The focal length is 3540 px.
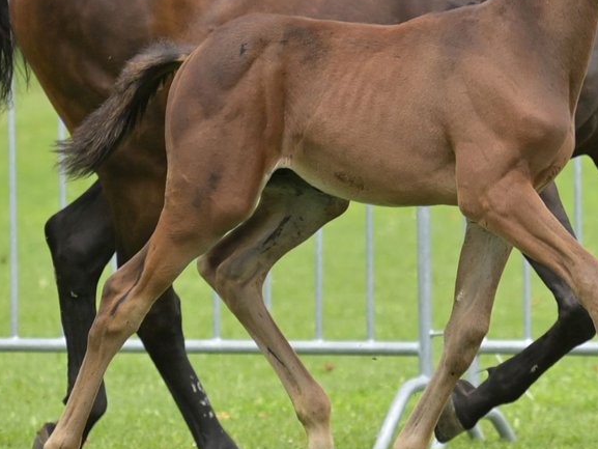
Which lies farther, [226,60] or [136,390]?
[136,390]

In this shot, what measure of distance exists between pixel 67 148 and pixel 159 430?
11.5 ft

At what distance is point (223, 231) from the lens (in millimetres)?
9581

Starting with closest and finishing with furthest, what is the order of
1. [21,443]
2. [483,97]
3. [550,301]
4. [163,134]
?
[483,97], [163,134], [21,443], [550,301]

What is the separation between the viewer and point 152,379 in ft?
50.7

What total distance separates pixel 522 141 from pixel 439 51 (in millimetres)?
416

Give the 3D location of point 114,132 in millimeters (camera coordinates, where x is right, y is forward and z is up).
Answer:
(-513, 9859, 257)

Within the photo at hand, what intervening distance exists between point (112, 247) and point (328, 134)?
8.37ft

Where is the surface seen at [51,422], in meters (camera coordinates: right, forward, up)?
(-0.78, 11.24, -0.63)

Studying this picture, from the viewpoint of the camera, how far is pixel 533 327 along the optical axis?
17718 mm

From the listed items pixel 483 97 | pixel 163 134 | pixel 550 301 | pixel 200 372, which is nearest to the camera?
pixel 483 97

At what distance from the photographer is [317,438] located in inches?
396

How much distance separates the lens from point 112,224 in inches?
463

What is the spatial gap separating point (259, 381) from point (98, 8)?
4369 millimetres

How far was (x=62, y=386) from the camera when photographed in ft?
49.2

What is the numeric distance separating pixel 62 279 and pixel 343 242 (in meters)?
9.94

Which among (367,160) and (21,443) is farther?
(21,443)

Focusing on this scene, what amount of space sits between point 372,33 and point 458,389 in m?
2.39

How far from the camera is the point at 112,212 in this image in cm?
1126

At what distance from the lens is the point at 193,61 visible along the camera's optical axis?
964 centimetres

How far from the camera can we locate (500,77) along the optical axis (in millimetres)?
9188

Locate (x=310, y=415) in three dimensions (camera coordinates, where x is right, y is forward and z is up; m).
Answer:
(0.03, 10.06, -0.54)

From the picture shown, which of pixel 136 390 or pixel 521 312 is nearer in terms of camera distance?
pixel 136 390
